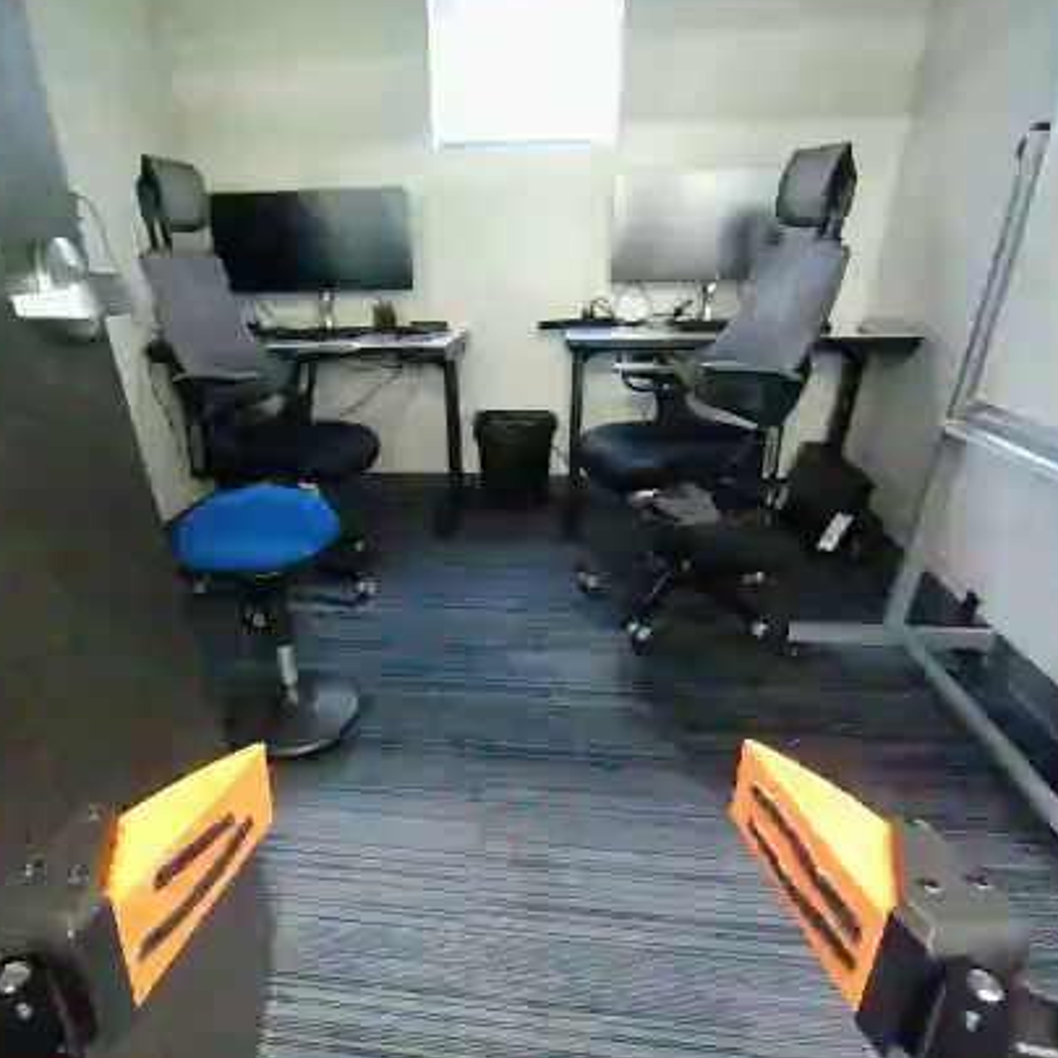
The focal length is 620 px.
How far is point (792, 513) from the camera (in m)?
2.59
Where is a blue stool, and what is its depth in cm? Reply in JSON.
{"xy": [252, 534], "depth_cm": 120.8}
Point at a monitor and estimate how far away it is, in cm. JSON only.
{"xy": [312, 239], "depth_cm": 245.1}
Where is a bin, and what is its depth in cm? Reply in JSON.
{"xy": [513, 437], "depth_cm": 273.1}
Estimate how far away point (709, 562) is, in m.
2.23
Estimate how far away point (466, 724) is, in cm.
154.3
